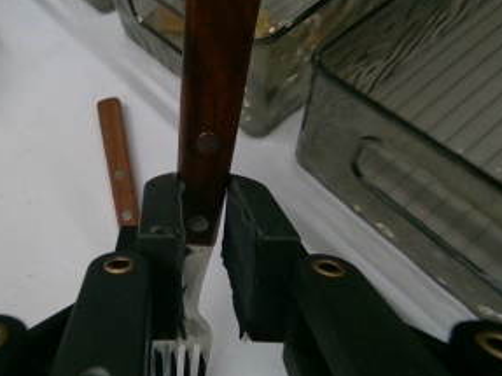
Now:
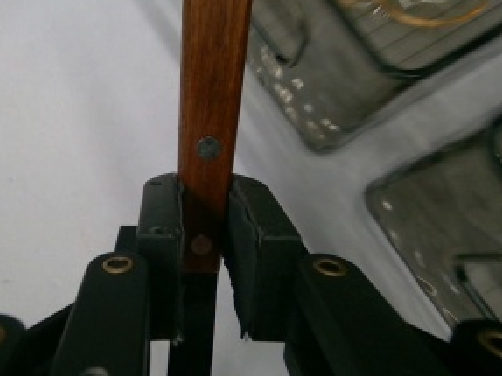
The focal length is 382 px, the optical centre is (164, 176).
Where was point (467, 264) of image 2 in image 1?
[359, 166]
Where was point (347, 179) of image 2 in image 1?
[283, 150]
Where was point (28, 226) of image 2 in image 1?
[46, 231]
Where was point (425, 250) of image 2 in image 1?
[340, 175]
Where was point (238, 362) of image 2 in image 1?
[222, 301]
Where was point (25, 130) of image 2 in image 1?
[40, 166]
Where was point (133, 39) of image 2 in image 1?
[113, 93]
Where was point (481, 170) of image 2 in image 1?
[322, 84]
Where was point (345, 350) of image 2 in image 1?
on the gripper
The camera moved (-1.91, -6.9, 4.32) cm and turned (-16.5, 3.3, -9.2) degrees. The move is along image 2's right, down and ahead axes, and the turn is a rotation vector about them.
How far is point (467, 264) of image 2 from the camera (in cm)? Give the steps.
In image 1: (359, 166)
Lens distortion: small
Corrected for the turn = (359, 166) rotated by (16.5, -3.3, 9.2) degrees = (347, 85)
Disparity in y = 85 - 264 = -179 px
Pixels from centre = 85 - 176 = -91 px
Depth = (focal length · move down - pixels from centre · move ahead) / disparity = (382 · (-6.9) - (-91) · 4.32) / (-179) = (-2635.8 - (-393.12)) / (-179) = -2242.68 / (-179) = 12.5 cm
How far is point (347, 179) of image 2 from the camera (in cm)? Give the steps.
In image 1: (283, 150)
Lens distortion: small
Corrected for the turn = (283, 150) rotated by (16.5, -3.3, 9.2) degrees = (277, 55)
Disparity in y = 55 - 179 = -124 px
Pixels from centre = 55 - 176 = -121 px
Depth = (focal length · move down - pixels from centre · move ahead) / disparity = (382 · (-6.9) - (-121) · 4.32) / (-124) = (-2635.8 - (-522.72)) / (-124) = -2113.08 / (-124) = 17.0 cm
